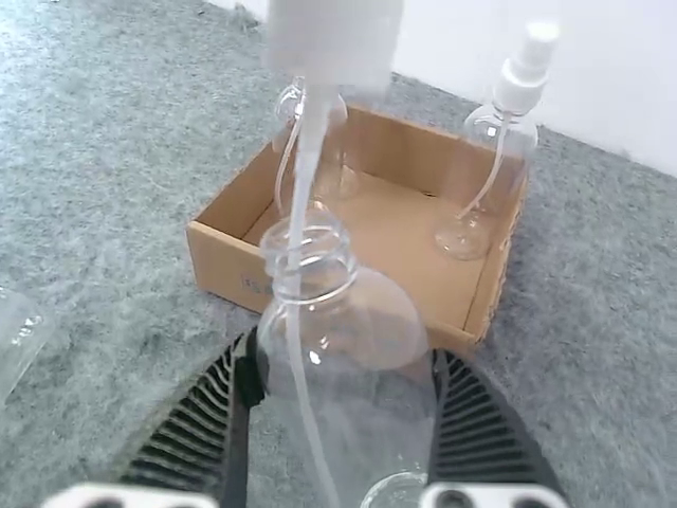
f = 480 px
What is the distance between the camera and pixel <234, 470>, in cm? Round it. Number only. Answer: 9
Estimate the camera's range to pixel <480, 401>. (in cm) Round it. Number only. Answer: 10
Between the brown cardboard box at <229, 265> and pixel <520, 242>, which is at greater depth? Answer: pixel <520, 242>
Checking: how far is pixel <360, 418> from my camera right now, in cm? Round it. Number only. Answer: 13
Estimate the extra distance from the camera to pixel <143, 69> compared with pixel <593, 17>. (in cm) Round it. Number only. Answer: 7
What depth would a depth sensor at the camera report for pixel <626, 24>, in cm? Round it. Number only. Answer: 36
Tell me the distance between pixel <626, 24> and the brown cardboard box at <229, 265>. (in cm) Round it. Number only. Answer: 34
